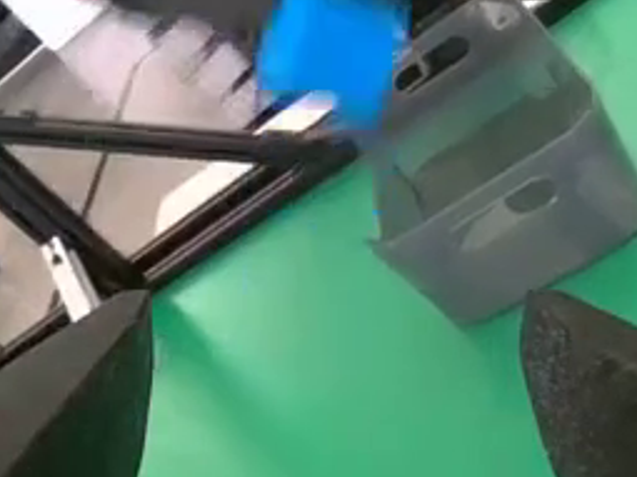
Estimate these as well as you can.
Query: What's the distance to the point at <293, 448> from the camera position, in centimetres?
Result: About 48.7 centimetres.
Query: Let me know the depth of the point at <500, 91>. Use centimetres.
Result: I'd estimate 56.0 centimetres.
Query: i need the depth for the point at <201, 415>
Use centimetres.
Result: About 57.3 centimetres from the camera.
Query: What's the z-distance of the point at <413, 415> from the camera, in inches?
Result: It's roughly 17.5 inches from the lens.
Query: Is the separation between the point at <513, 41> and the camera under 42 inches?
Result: yep
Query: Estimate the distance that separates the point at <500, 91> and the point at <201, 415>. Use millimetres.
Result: It comes to 307 millimetres.
